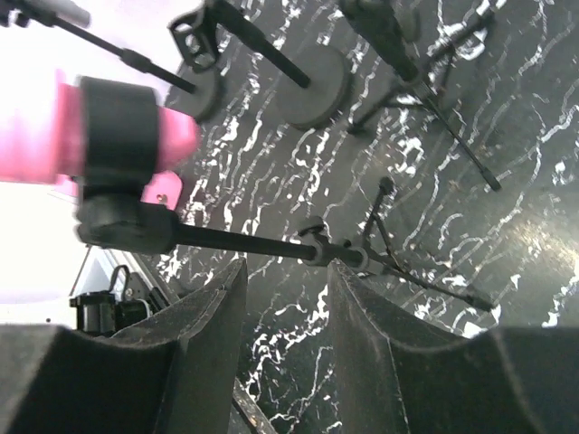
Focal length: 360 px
1. For this image, is the camera closer to the spot at <112, 227> or not, when compared with the spot at <164, 281>? (Y/N)
Y
2. please estimate depth for the spot at <273, 385>
(Unit: meters) Just the number.
0.460
3. Which lies at a shorter distance from the camera: the spot at <86, 85> or the spot at <264, 93>?
spot at <86, 85>
4. Find the distance between the spot at <419, 69> and the camera. (Unit: meters) Just the number.
0.302
5. Compute the depth of the spot at <249, 202> in camera coordinates. (Unit: meters) Just the number.
0.533
6. What distance separates the spot at <164, 281> from the spot at <273, 385>? (Unit: meters) Just the number.
0.294
